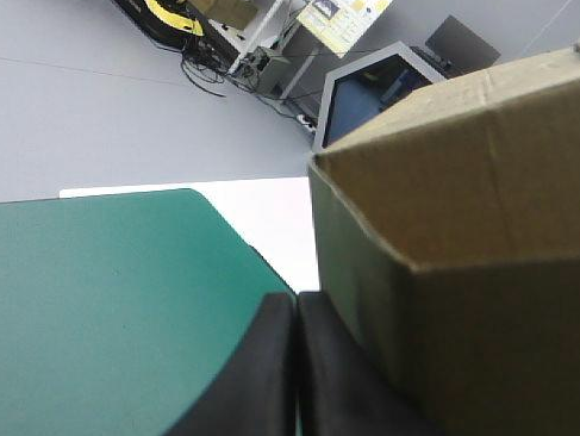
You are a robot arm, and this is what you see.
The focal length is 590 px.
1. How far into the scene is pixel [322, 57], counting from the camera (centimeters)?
~466.7 cm
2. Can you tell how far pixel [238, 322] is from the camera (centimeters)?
~82.6 cm
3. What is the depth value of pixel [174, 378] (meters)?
~0.671 m
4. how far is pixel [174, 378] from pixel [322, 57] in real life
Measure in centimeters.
~427.5 cm
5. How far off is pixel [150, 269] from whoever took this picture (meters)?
~0.788 m
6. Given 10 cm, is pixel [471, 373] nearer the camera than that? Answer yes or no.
yes
